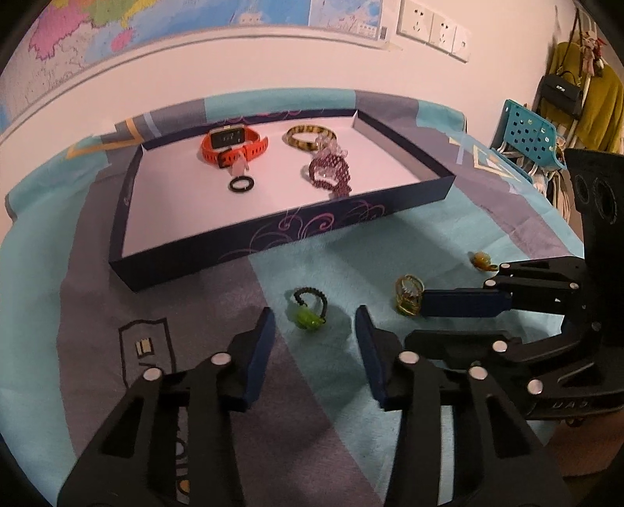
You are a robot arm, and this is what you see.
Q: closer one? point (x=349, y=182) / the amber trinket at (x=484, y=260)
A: The amber trinket at (x=484, y=260), it seems.
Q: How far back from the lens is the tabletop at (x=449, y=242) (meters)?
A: I'd estimate 0.186 meters.
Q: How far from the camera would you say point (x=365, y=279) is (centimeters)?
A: Looks like 15.4 centimeters.
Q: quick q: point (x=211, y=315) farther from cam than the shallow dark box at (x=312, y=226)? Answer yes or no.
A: No
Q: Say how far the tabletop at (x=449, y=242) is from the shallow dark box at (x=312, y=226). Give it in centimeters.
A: It's about 12.2 centimeters.
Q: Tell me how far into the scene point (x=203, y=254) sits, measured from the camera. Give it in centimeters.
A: Point (x=203, y=254) sits about 13.5 centimeters away.
